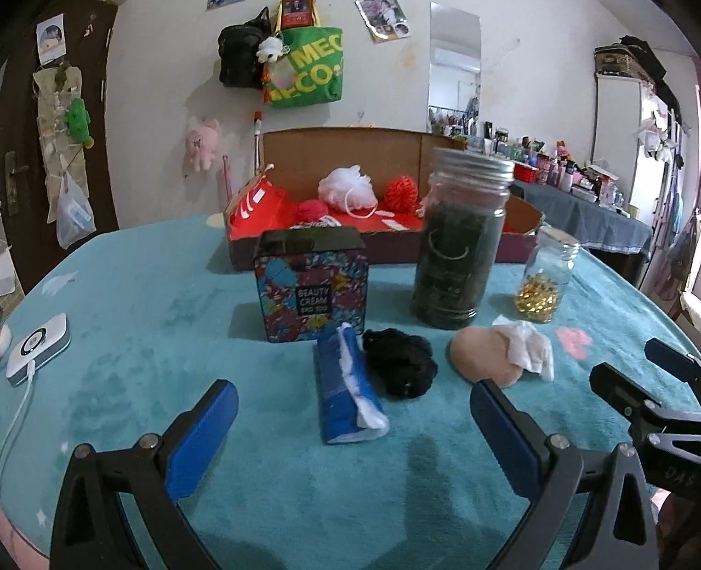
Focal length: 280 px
Roughly how far is point [335, 478] from point [411, 61] in the actual scene in centimeters? Number only.
152.4
Say the depth of point [180, 351]. (in centimeters) Number only.
16.9
Give me the depth of point [335, 478]. (in centimeters) Number only.
10.5
Using depth, how far is point [557, 135] from point [242, 375] in centimeters? Number only.
199.9
How far is point [557, 135] from where the picture was taken in centimeters? Number only.
122.3
Need depth of point [318, 281] from the camera. (in centimeters) Number only.
16.6
depth of point [411, 61]
(in centimeters) Number only.
102.8
Say how far point [129, 245] is from point [318, 281]. (in centimeters) Number only.
40.1
